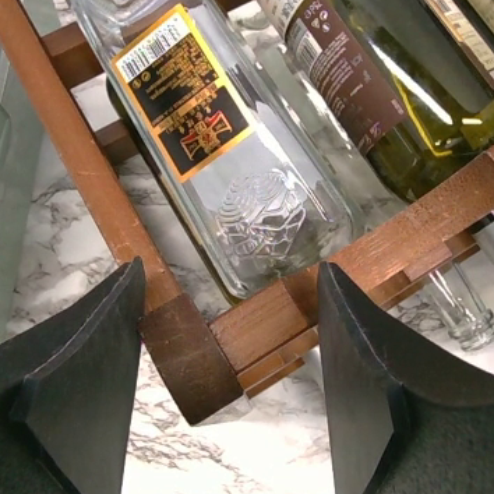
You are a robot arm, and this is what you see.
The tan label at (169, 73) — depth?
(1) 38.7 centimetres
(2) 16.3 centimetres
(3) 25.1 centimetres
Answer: (3)
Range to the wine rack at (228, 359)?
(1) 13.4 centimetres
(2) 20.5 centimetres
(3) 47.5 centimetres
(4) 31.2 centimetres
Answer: (1)
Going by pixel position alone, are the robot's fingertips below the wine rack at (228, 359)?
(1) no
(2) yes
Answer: (1)
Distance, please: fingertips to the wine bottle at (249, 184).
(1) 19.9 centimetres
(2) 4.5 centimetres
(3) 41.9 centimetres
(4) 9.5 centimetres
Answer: (4)
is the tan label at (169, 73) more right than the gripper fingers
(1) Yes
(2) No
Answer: (2)
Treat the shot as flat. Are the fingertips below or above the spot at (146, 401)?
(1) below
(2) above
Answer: (2)
